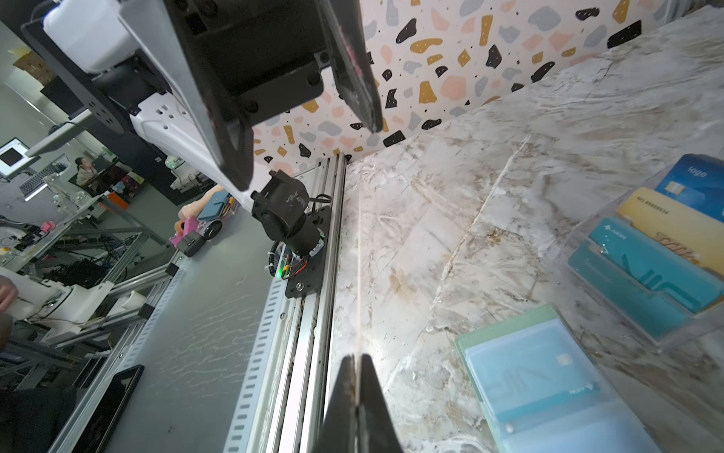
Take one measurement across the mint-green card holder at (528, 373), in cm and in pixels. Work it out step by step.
Physical span ≈ 10.2 cm
Edge pixels: (488, 424), (604, 376)
Apparent span = √((604 - 488)² + (424 - 376)²) = 126 px
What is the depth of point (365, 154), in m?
0.714
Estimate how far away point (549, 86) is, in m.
0.492
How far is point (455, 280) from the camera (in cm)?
32.9
